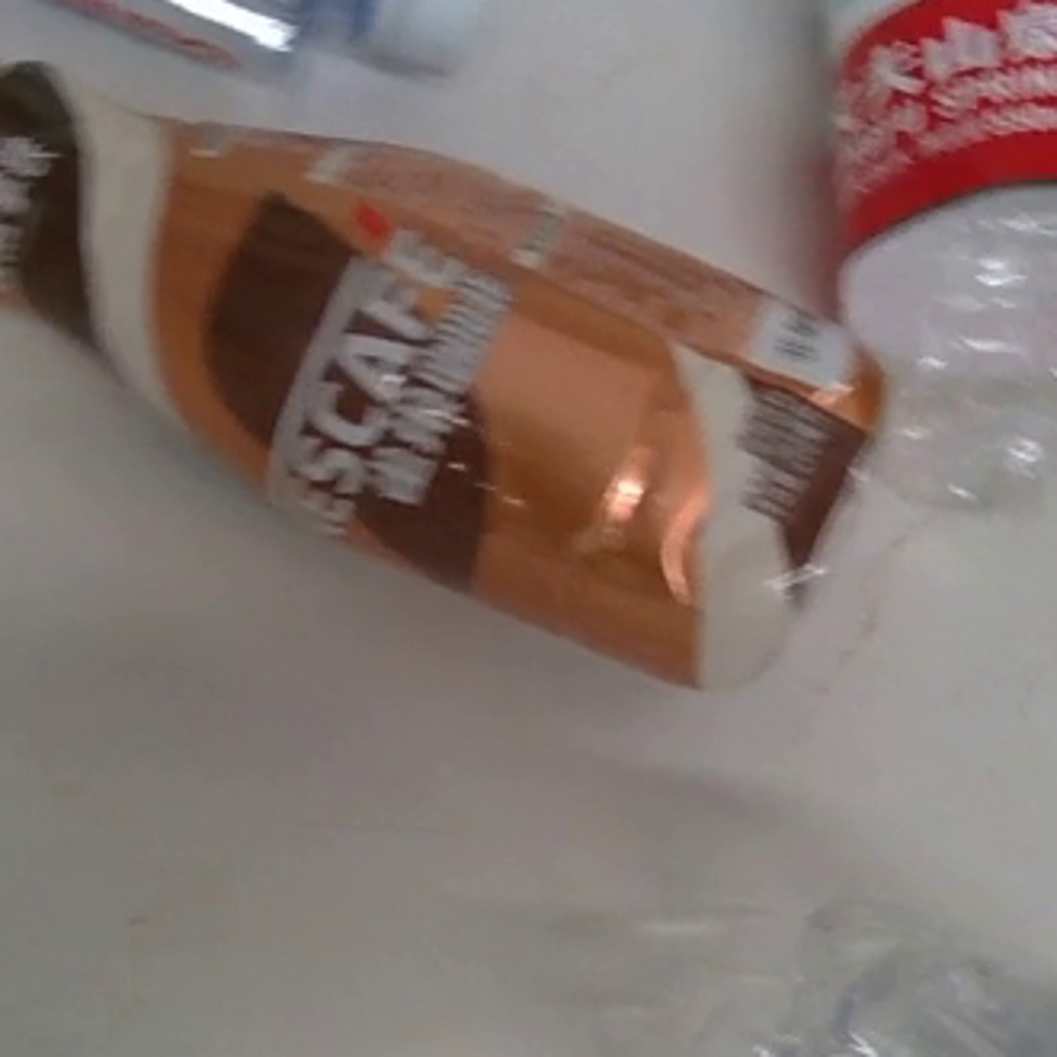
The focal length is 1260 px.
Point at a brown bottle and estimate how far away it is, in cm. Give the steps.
Pixel: (485, 382)
Edge pixels: (236, 467), (374, 149)
Span in pixels = √((374 - 236)² + (467 - 149)²) = 347 px
Real span ≈ 4.8 cm
Depth = focal length × real span / span in pixels = 1260 × 4.8 / 347 = 17.4 cm
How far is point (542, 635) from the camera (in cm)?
21.6
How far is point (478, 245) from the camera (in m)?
0.168
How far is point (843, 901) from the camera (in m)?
0.216
